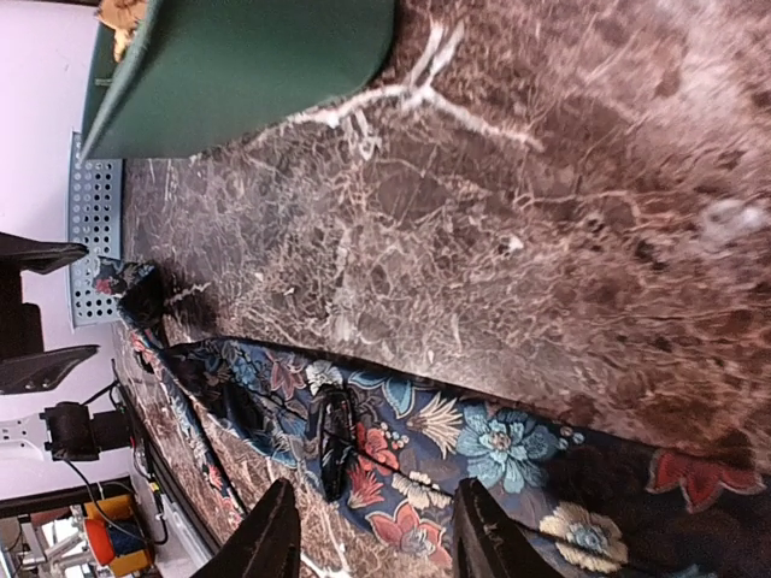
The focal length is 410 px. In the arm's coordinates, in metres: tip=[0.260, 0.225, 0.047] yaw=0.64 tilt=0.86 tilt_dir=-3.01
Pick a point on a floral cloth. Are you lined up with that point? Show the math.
Floral cloth: pixel (608, 506)
Where the gripper would land, going straight down: (453, 456)
Error right in the picture ~ 0.050 m
Error up in the picture ~ -0.002 m
Picture right, in the arm's axes = (cos(yaw), sin(yaw)) = (cos(0.64), sin(0.64)) = (0.802, 0.597)
Picture up, in the arm's axes = (-sin(yaw), cos(yaw)) = (-0.597, 0.802)
Move = error right * picture right + error up * picture up = 0.050 * (0.802, 0.597) + (-0.002) * (-0.597, 0.802) = (0.041, 0.028) m
Goal = tip + move = (0.260, 0.225) + (0.041, 0.028) = (0.301, 0.253) m
Distance to move = sqrt(0.041**2 + 0.028**2) = 0.050 m
Lined up (within 0.02 m)? 0.050 >= 0.02, so no
